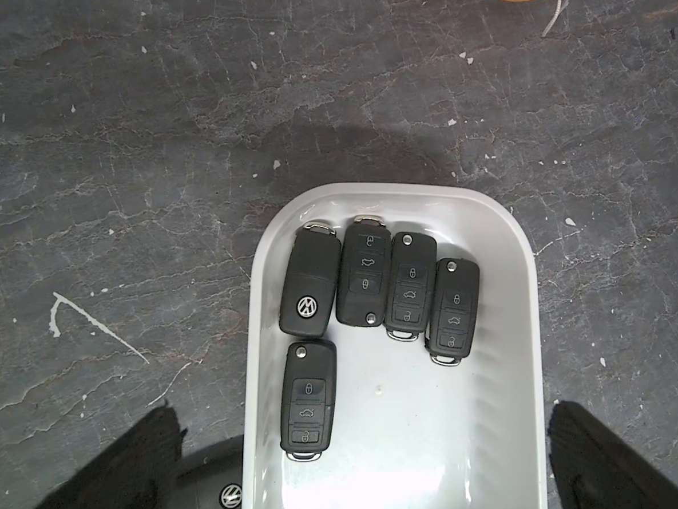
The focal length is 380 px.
In the real world, how wide is the black car key @ (310, 356) (centimeters)?
=> 3.3
